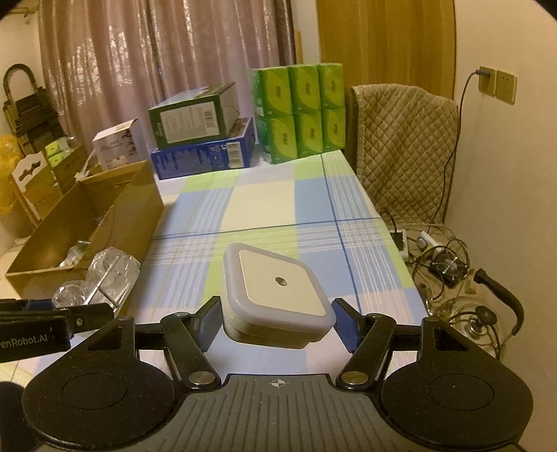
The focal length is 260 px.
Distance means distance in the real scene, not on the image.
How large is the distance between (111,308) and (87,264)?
0.165m

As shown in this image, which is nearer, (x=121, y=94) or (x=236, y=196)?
(x=236, y=196)

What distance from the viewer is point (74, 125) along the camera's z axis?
4.690 ft

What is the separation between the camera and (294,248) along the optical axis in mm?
442

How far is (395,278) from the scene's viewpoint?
362 mm

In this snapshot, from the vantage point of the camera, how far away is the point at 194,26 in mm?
1119

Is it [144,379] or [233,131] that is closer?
[144,379]

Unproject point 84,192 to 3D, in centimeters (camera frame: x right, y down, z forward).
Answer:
(-48.9, -12.2, 51.9)

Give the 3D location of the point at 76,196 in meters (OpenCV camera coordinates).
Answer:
(-0.489, -0.108, 0.489)

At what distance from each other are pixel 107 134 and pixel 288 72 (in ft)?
1.804

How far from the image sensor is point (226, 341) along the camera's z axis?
31.5 centimetres

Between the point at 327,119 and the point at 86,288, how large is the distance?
0.699 metres

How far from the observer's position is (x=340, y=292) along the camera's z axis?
35.6 centimetres

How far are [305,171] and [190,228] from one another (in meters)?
0.322

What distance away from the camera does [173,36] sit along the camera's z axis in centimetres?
115.5

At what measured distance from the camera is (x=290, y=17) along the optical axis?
109.8 centimetres

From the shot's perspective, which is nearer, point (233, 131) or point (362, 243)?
point (362, 243)

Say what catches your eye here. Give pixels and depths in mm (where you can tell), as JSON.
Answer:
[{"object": "quilted cover", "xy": [404, 146], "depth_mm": 770}, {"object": "small fan", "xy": [449, 268], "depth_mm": 712}, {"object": "square white night light", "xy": [275, 296], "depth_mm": 116}, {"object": "wrapped wire rack", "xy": [108, 275]}]
